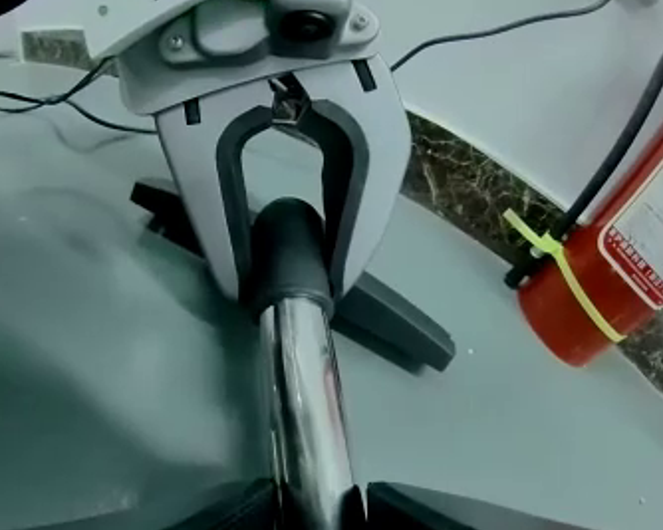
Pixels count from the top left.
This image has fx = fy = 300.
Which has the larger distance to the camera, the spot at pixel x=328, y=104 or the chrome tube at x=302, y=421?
the spot at pixel x=328, y=104

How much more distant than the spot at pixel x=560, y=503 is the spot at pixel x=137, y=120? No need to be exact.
roughly 22 cm

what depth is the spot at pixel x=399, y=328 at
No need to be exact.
roughly 19 cm

